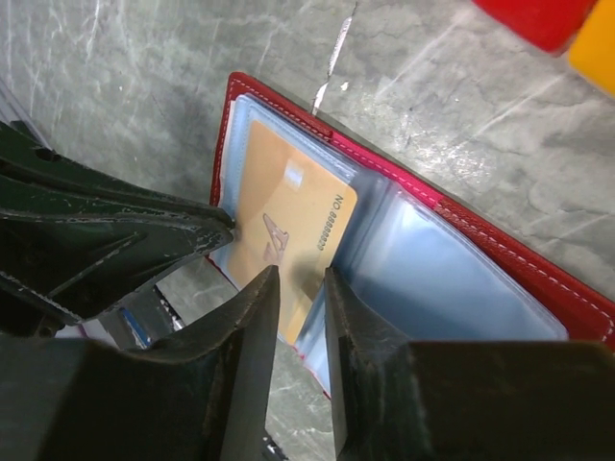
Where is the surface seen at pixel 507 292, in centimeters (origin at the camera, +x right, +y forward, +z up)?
(5.5, 10.7, -1.8)

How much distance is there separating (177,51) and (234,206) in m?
0.087

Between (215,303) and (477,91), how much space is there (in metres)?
0.180

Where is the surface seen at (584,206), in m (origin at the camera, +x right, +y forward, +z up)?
(0.068, 0.094, 0.005)

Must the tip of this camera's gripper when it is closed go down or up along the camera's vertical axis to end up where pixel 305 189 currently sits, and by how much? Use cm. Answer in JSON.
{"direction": "up", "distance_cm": 3.3}

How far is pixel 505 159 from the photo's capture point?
0.103 metres

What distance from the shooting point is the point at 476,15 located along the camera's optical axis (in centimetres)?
9.9

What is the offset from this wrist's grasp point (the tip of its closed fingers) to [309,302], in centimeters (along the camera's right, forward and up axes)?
(0.3, 0.3, -1.1)

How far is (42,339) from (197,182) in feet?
0.585

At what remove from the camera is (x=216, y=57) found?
170 mm

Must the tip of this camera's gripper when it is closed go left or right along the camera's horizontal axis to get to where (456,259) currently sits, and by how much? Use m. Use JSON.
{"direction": "right", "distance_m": 0.049}

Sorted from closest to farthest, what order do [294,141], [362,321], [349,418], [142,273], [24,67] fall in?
[349,418] → [362,321] → [294,141] → [142,273] → [24,67]

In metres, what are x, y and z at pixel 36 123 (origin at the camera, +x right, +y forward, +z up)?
(-0.273, 0.368, 0.104)

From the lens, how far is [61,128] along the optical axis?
32.7cm

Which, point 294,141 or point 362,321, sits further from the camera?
point 294,141

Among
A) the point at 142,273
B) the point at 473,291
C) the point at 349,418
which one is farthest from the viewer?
the point at 142,273

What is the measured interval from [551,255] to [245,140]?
11.6cm

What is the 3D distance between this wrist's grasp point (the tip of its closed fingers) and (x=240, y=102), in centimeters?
7.5

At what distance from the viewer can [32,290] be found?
0.154 metres

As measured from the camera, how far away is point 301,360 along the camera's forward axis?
0.605 feet

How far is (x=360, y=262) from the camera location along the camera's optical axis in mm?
137

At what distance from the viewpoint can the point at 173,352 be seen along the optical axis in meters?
0.067

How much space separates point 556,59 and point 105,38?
0.250 metres

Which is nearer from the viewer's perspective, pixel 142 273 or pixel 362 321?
pixel 362 321

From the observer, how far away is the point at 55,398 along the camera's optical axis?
0.101 feet

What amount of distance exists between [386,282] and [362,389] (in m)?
0.086

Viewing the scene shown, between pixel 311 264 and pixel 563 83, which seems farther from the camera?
pixel 311 264
